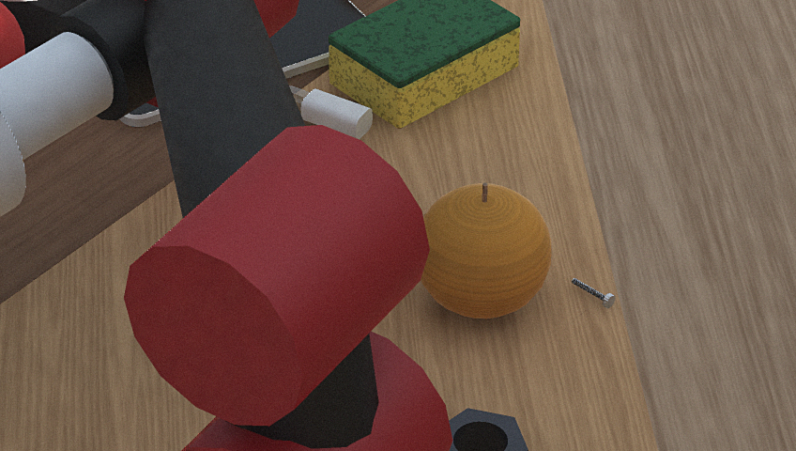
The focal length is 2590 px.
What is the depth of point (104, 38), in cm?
121.4
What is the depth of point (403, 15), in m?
1.413
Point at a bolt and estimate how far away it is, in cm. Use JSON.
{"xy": [605, 299], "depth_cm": 126.8}
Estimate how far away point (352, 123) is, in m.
1.372
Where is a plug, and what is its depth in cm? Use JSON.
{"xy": [333, 112], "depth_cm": 137.6}
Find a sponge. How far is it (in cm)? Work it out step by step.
Location: (422, 54)
Edges: (343, 91), (506, 10)
Apparent size = sqrt((506 - 343)^2 + (91 - 10)^2) = 182 px
Real size: about 10.0 cm
Distance = focal length * real size / apparent size = 2590 * 10.0 / 182 = 142.3 cm
